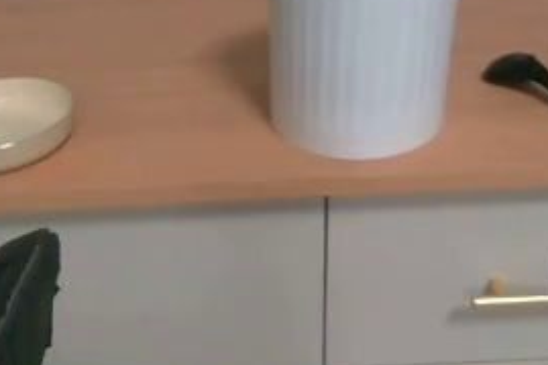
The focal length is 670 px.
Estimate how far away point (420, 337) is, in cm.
56.1
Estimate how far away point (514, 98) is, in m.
0.514
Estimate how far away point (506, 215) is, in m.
0.479
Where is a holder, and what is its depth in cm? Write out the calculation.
Position in the image: (363, 23)
Endpoints: (269, 31), (453, 31)
Span in the image = 453 - 269 = 184 px
True span ≈ 11.9 cm
Depth = focal length * true span / span in the image = 670 * 11.9 / 184 = 43.3 cm
